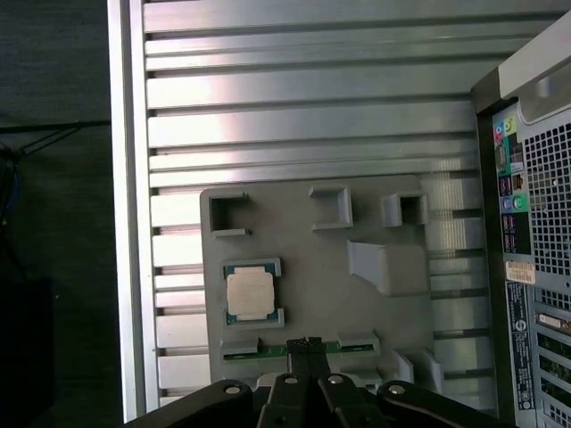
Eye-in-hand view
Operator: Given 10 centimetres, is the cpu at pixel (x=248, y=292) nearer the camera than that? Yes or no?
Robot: no
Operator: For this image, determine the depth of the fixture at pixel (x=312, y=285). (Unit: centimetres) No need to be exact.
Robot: I'd estimate 34 centimetres.
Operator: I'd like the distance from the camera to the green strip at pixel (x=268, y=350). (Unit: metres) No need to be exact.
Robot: Roughly 0.33 metres from the viewpoint.
